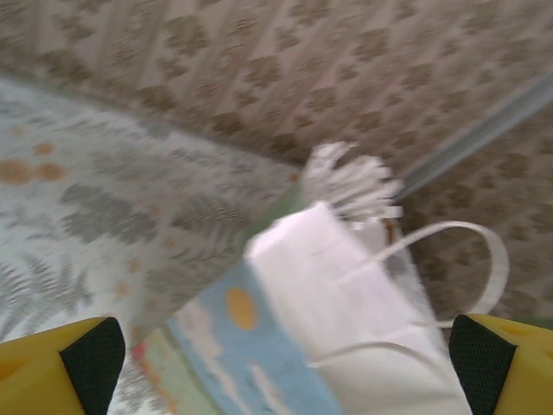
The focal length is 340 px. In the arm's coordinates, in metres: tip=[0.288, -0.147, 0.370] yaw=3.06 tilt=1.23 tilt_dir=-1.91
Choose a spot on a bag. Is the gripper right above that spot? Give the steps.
Bag: at (346, 329)
Going straight down, the gripper lands: below the image
Offset right in the image ≈ 0.194 m
Offset up in the image ≈ 0.089 m
Image right, in the arm's axes = (cos(yaw), sin(yaw)) = (cos(3.06), sin(3.06)) = (-0.997, 0.082)
Image up, in the arm's axes = (-sin(yaw), cos(yaw)) = (-0.082, -0.997)
Move = offset right × image right + offset up × image up = 0.194 × (-0.997, 0.082) + 0.089 × (-0.082, -0.997) = (-0.201, -0.073) m
Goal = tip + move = (0.288, -0.147) + (-0.201, -0.073) = (0.087, -0.220) m
Length of the move = √((-0.201)² + (-0.073)²) = 0.214 m
Lined up (within 0.02 m)? 0.214 ≥ 0.02, so no
